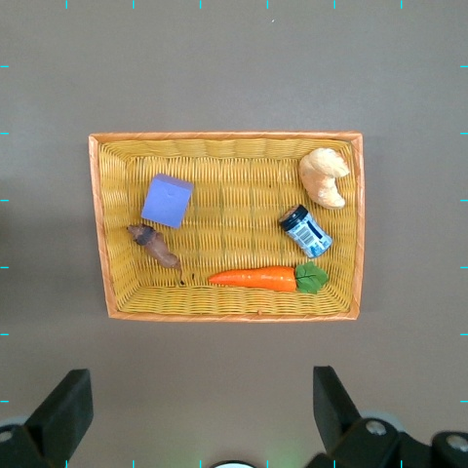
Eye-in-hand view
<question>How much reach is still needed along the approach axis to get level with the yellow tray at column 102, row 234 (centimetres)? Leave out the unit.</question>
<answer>40.1</answer>
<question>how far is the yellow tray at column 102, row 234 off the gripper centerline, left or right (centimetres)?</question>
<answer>17.2 left</answer>
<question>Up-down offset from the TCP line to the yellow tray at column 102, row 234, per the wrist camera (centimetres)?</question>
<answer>1.5 up</answer>
